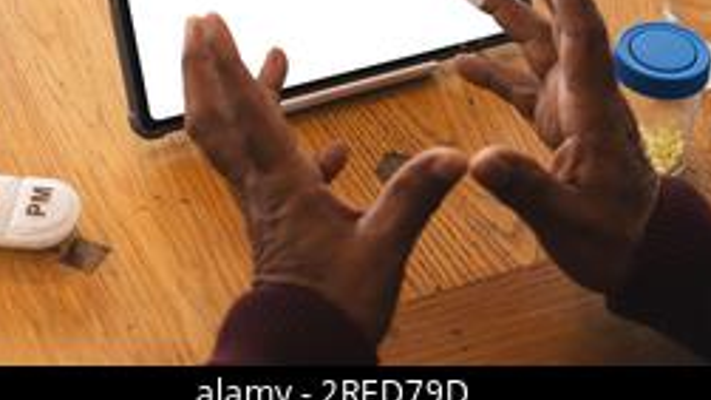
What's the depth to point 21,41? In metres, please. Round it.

approximately 1.24 m

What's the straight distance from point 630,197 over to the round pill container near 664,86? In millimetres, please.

approximately 70 mm

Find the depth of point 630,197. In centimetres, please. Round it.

approximately 108 cm

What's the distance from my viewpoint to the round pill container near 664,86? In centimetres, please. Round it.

approximately 112 cm

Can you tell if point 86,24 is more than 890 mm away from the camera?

yes

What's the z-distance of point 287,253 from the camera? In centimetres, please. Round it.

approximately 104 cm

